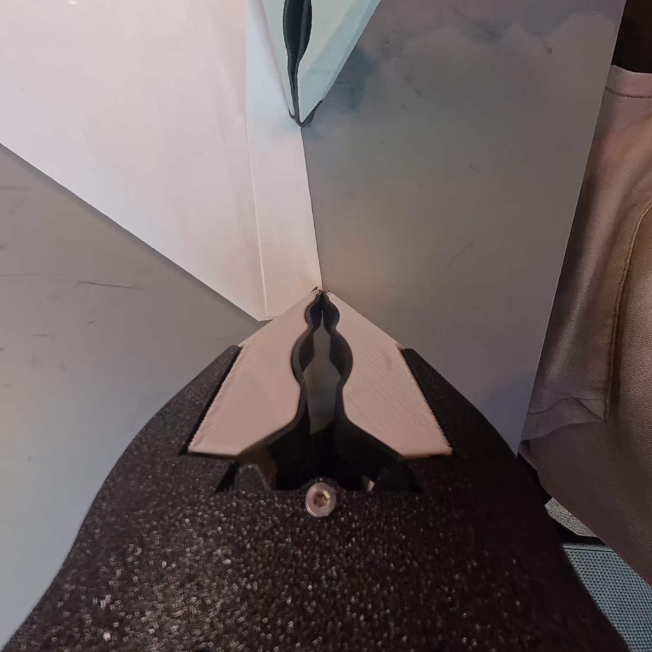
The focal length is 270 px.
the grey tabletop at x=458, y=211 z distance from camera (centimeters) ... 17.0
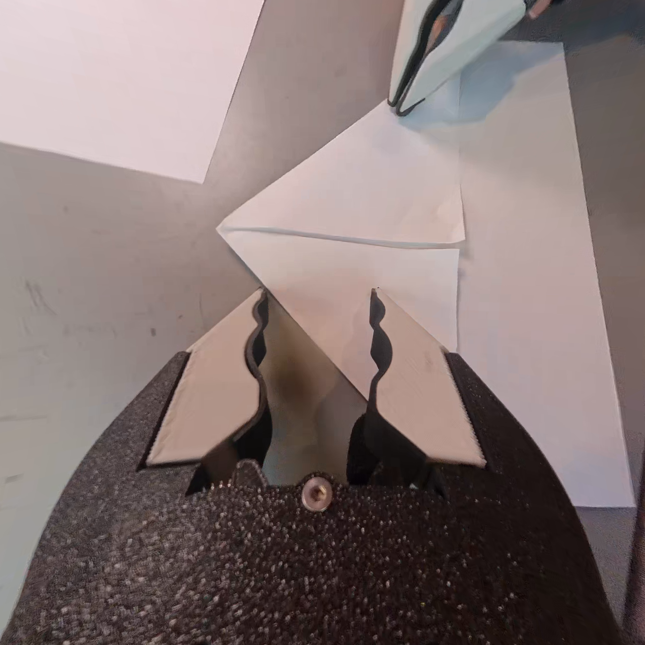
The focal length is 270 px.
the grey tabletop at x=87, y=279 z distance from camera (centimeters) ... 15.5
